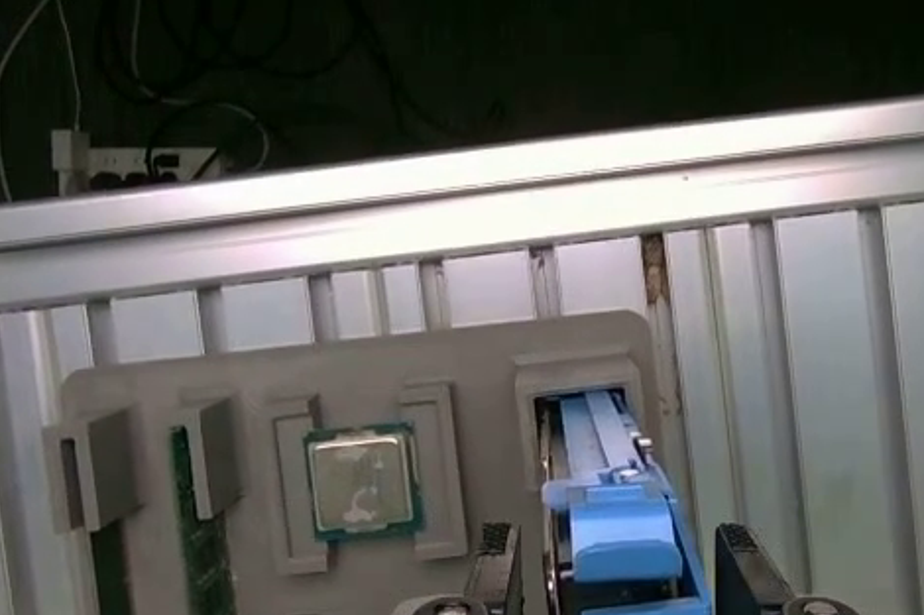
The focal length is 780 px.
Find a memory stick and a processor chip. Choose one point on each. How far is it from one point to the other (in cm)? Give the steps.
Memory stick: at (193, 557), depth ≈ 24.5 cm
Processor chip: at (360, 480), depth ≈ 25.7 cm
Difference across the image ≈ 5.5 cm
Depth difference = 25.7 - 24.5 = 1.2 cm
Distance = √(difference across the image² + depth difference²) = √(5.5² + 1.2²) = 5.6 cm
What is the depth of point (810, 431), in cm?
28.3
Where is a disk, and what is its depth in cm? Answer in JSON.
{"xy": [594, 450], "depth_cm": 17.9}
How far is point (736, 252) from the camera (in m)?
0.281
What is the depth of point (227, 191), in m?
0.274
